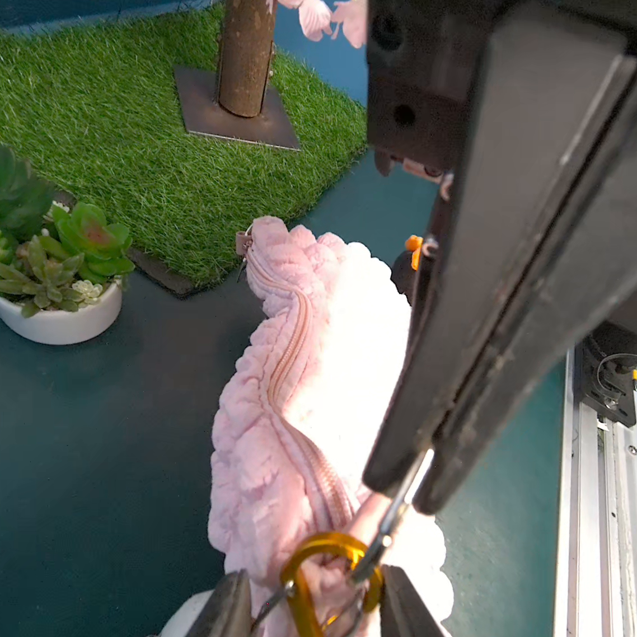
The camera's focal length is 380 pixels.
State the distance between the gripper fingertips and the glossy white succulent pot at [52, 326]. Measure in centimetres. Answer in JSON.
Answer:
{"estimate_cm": 22.9}
